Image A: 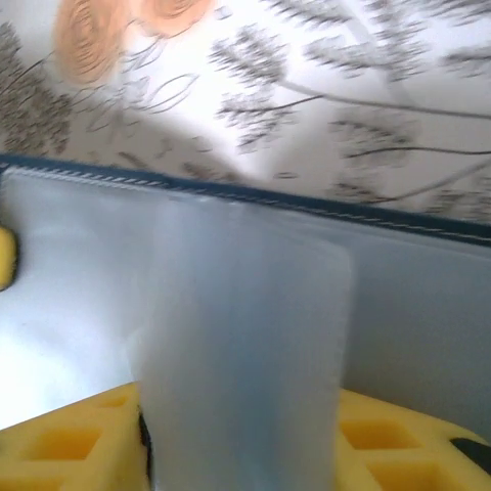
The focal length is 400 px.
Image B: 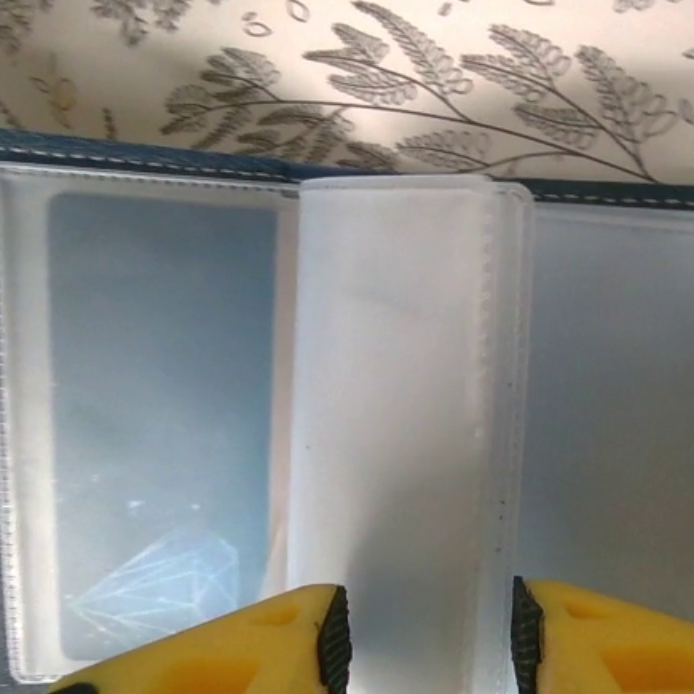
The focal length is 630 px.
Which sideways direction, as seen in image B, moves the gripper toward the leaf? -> right
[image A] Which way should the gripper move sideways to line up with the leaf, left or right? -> left
